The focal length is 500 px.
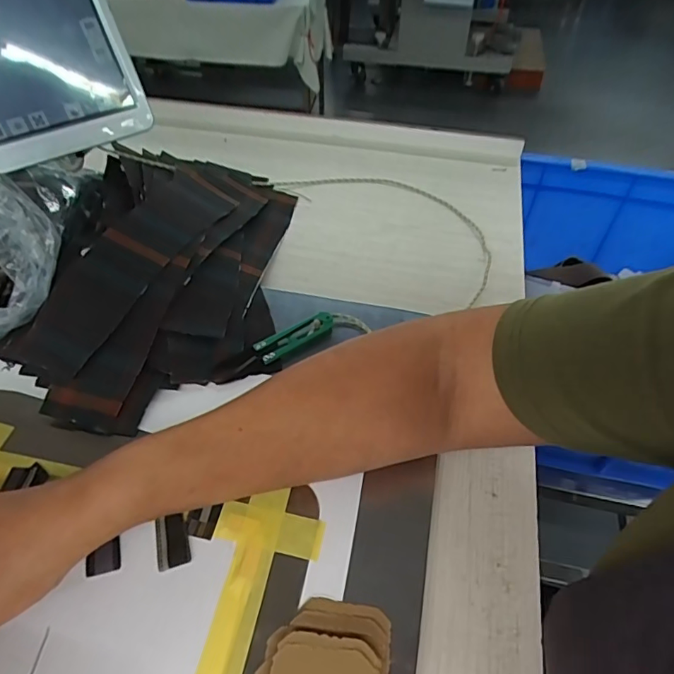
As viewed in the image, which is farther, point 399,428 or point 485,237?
point 485,237

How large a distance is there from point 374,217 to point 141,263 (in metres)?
0.255

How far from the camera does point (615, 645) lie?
210 mm

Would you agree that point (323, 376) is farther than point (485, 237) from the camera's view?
No

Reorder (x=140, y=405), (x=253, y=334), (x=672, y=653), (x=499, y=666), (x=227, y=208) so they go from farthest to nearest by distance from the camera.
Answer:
1. (x=227, y=208)
2. (x=253, y=334)
3. (x=140, y=405)
4. (x=499, y=666)
5. (x=672, y=653)

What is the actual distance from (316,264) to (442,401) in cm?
23.3

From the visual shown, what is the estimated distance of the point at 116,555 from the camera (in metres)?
0.300

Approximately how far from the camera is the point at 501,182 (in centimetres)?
60.2

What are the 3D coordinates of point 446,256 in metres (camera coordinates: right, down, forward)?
(0.112, -0.083, 0.510)

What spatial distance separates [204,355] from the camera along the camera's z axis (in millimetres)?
391

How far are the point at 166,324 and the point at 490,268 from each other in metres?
0.301

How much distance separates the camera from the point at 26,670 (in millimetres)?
266

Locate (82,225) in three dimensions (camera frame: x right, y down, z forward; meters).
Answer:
(-0.239, -0.104, 0.467)

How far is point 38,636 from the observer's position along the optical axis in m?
0.275

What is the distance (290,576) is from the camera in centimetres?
33.5

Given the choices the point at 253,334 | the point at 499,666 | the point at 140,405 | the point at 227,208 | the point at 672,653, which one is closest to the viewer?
the point at 672,653

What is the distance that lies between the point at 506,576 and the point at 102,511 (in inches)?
9.36

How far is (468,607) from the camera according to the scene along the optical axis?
0.296 m

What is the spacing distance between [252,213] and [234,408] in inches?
11.34

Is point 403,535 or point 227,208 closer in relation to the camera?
point 403,535

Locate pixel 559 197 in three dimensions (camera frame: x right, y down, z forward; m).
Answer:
(0.306, -0.192, 0.687)

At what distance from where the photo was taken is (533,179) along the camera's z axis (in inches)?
26.86

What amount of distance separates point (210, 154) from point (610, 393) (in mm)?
623
